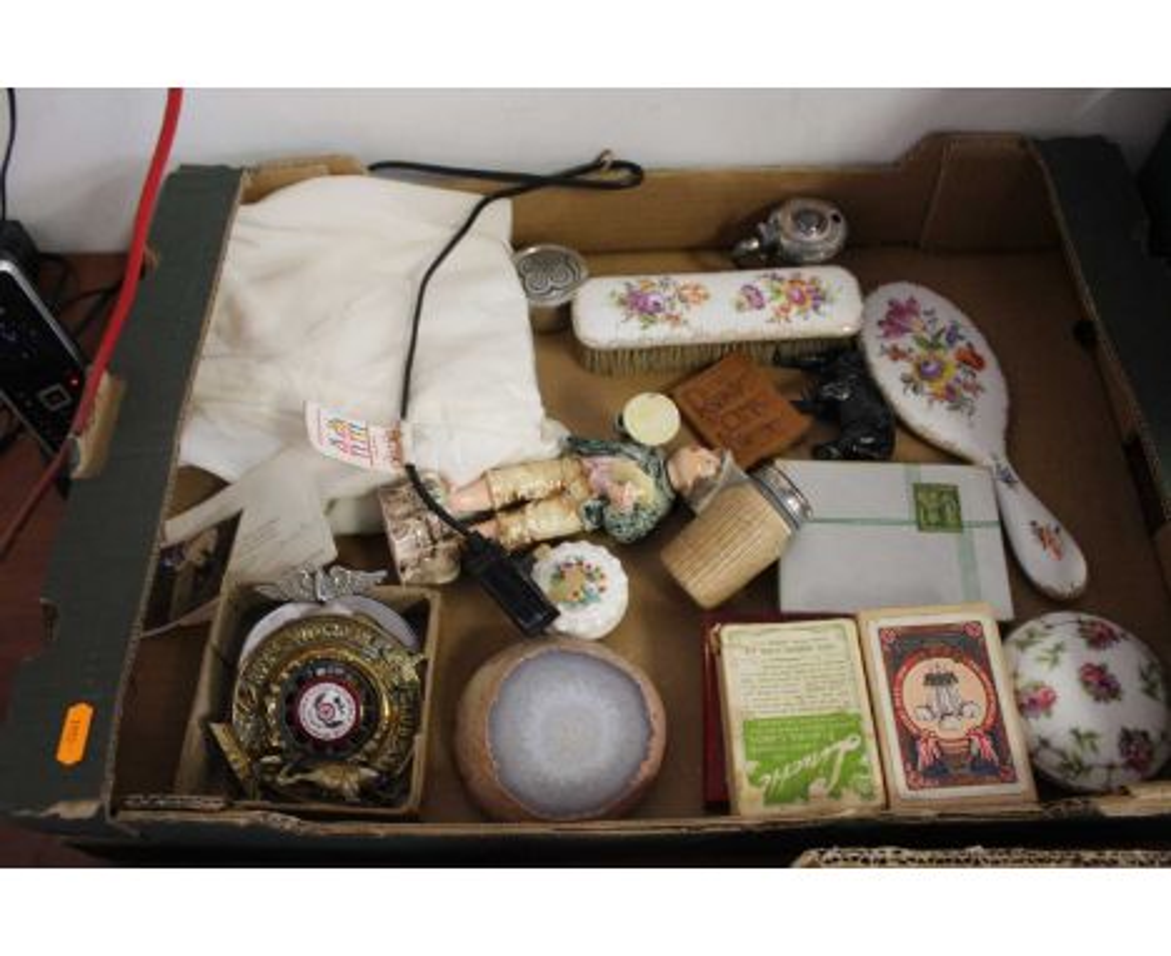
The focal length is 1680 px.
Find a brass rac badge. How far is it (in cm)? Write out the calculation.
Position in the image: (326, 714)
Endpoints: (228, 759), (419, 666)
Apparent size = √((419 - 228)² + (759 - 666)²) = 212 px
Real size ≈ 9.0 cm
Depth = focal length × real size / apparent size = 1680 × 9.0 / 212 = 71.3 cm
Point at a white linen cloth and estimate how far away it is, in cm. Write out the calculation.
Position in the image: (356, 336)
Endpoints: (206, 336), (531, 336)
Apparent size = 531 - 206 = 325 px
Real size ≈ 15.2 cm
Depth = focal length × real size / apparent size = 1680 × 15.2 / 325 = 78.6 cm
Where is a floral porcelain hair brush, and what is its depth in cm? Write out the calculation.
Position in the image: (964, 416)
Endpoints: (882, 286), (1074, 596)
Apparent size = √((1074 - 882)² + (596 - 286)²) = 365 px
Real size ≈ 17.7 cm
Depth = focal length × real size / apparent size = 1680 × 17.7 / 365 = 81.5 cm
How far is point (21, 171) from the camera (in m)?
0.821
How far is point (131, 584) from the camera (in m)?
0.652
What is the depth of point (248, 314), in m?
0.784
